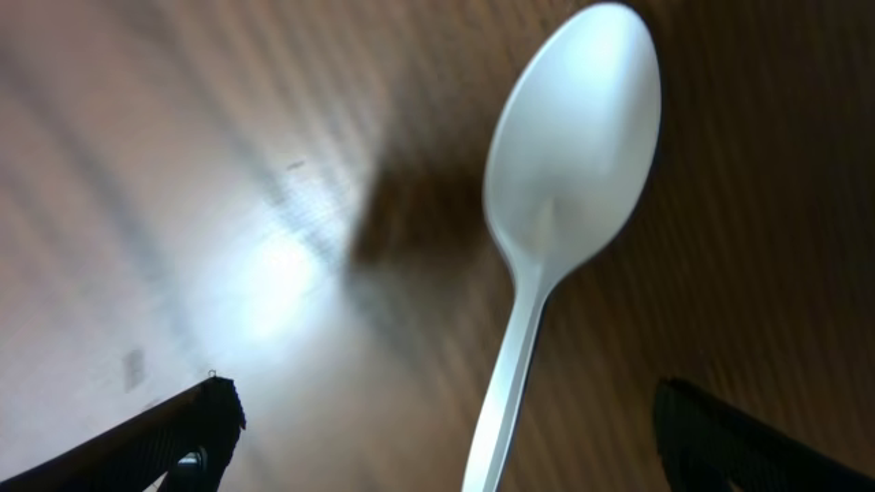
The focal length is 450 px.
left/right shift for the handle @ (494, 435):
18 mm right.
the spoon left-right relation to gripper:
Right.
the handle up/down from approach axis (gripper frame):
44 mm down.
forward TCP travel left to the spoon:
31 mm.
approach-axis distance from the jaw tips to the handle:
30 mm.
